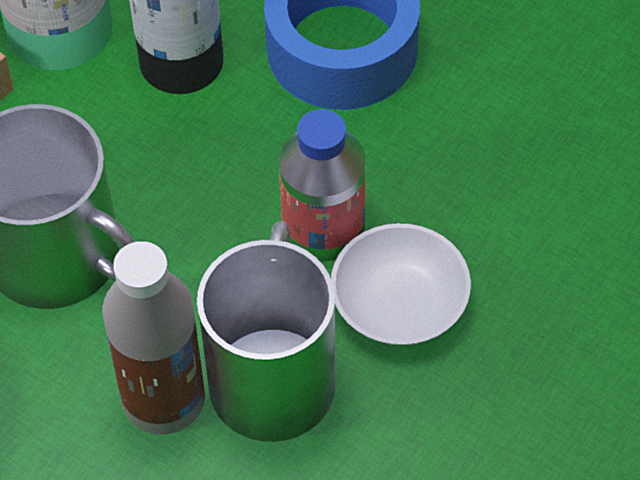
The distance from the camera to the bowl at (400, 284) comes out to 4.3 feet.
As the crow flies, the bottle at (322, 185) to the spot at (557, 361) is 0.6 feet.
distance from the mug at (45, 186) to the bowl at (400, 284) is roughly 0.8 feet
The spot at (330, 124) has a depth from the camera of 4.1 feet.
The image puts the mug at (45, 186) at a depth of 4.4 feet.
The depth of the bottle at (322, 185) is 4.1 feet.
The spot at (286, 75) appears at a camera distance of 4.6 feet.
